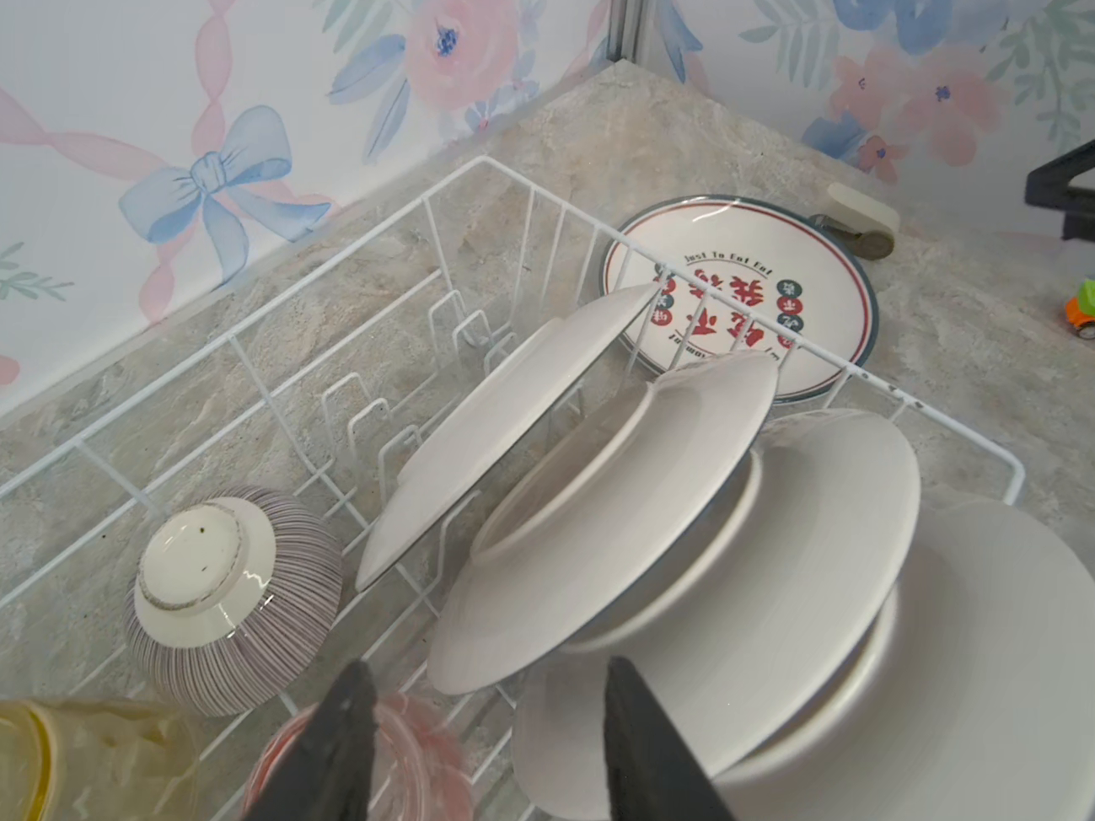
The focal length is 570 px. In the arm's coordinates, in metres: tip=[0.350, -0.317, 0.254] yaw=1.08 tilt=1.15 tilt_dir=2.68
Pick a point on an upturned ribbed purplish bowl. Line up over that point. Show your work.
Upturned ribbed purplish bowl: pixel (233, 598)
Where the gripper would land: (514, 800)
Gap right in the image: about -0.129 m
Gap up in the image: about 0.071 m
Image right, in the arm's axes = (cos(yaw), sin(yaw)) = (cos(1.08), sin(1.08)) = (0.471, 0.882)
Image up, in the arm's axes = (-sin(yaw), cos(yaw)) = (-0.882, 0.471)
Move = gap right * image right + gap up * image up = -0.129 * (0.471, 0.882) + 0.071 * (-0.882, 0.471) = (-0.123, -0.080) m
Goal = tip + move = (0.350, -0.317) + (-0.123, -0.080) = (0.227, -0.397) m
Distance to move = sqrt((-0.123)^2 + (-0.080)^2) = 0.147 m
Lined up to begin with (within 0.02 m)? 0.147 >= 0.02, so no
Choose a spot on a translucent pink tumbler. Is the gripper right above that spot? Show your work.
Translucent pink tumbler: pixel (427, 764)
Where the gripper would land: (514, 800)
Gap right in the image: about -0.028 m
Gap up in the image: about 0.003 m
Image right, in the arm's axes = (cos(yaw), sin(yaw)) = (cos(1.08), sin(1.08)) = (0.471, 0.882)
Image up, in the arm's axes = (-sin(yaw), cos(yaw)) = (-0.882, 0.471)
Move = gap right * image right + gap up * image up = -0.028 * (0.471, 0.882) + 0.003 * (-0.882, 0.471) = (-0.016, -0.023) m
Goal = tip + move = (0.350, -0.317) + (-0.016, -0.023) = (0.334, -0.340) m
Distance to move = sqrt((-0.016)^2 + (-0.023)^2) = 0.028 m
Lined up (within 0.02 m)? 0.028 >= 0.02, so no
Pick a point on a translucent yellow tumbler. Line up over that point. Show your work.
Translucent yellow tumbler: pixel (25, 781)
Where the gripper would land: (514, 800)
Gap right in the image: about -0.168 m
Gap up in the image: about 0.001 m
Image right, in the arm's axes = (cos(yaw), sin(yaw)) = (cos(1.08), sin(1.08)) = (0.471, 0.882)
Image up, in the arm's axes = (-sin(yaw), cos(yaw)) = (-0.882, 0.471)
Move = gap right * image right + gap up * image up = -0.168 * (0.471, 0.882) + 0.001 * (-0.882, 0.471) = (-0.080, -0.148) m
Goal = tip + move = (0.350, -0.317) + (-0.080, -0.148) = (0.270, -0.465) m
Distance to move = sqrt((-0.080)^2 + (-0.148)^2) = 0.168 m
Lined up to begin with (within 0.02 m)? 0.168 >= 0.02, so no
